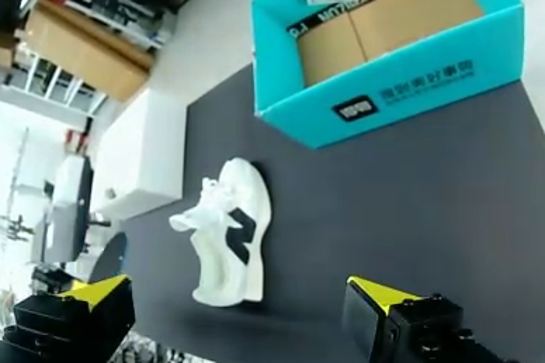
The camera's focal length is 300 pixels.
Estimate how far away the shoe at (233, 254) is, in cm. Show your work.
True size ≈ 24.2 cm
Edges: (210, 179), (247, 300)
Size in pixels = √((247 - 210)² + (300 - 179)²) = 127 px
Distance = focal length · true size / size in pixels = 300 · 24.2 / 127 = 57.2 cm
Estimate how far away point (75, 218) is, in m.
1.637
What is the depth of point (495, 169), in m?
0.293
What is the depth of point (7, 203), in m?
3.158
